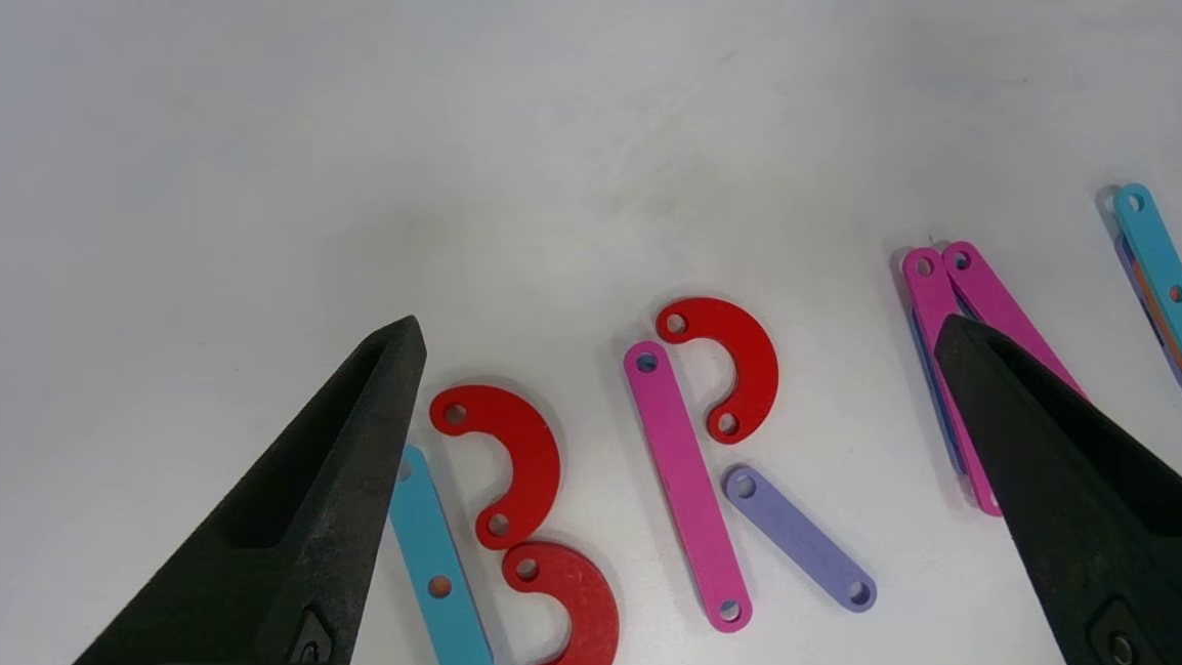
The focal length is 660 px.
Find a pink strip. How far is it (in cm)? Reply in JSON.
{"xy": [656, 392], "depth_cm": 28.9}
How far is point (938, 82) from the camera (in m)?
0.336
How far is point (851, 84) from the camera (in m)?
0.330
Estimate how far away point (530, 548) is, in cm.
27.8
